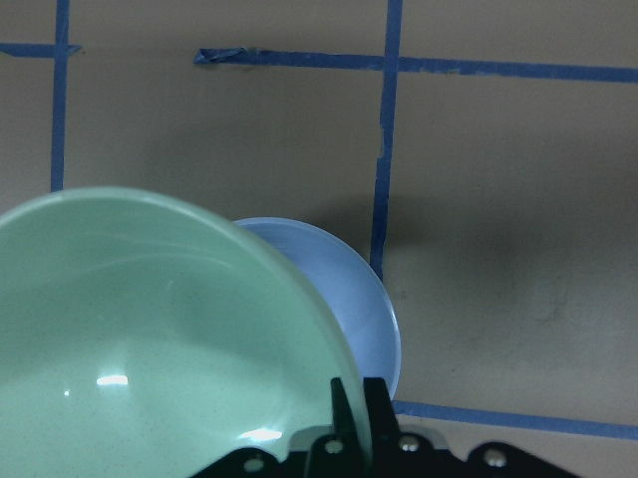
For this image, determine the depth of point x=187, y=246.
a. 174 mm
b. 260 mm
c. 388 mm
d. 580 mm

a. 174 mm

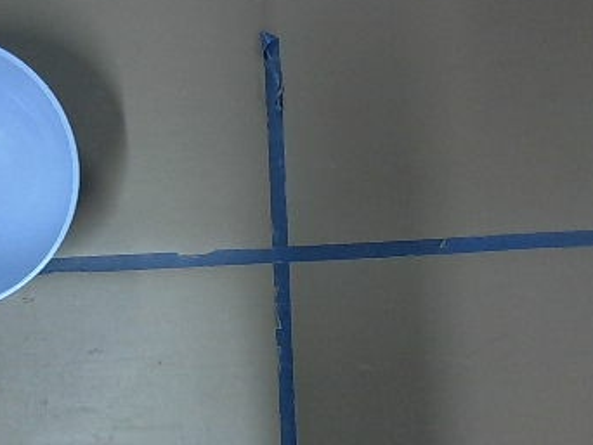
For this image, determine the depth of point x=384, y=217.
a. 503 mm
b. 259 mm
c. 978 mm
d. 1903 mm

a. 503 mm

